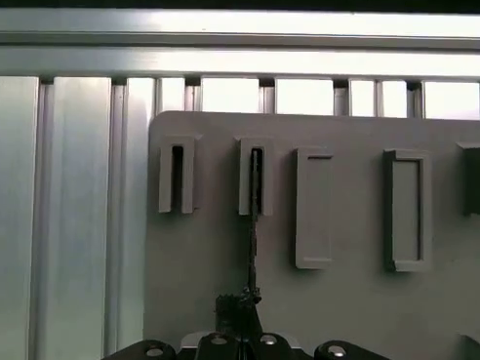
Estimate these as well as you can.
Horizontal centring check: should the grey moulded plastic holder located at (x=408, y=189) move left or right, with the camera held still?
left
In the image, is the grey fixture plate located at (x=399, y=275) down or up with respect to the grey moulded plastic holder located at (x=408, y=189)?
down
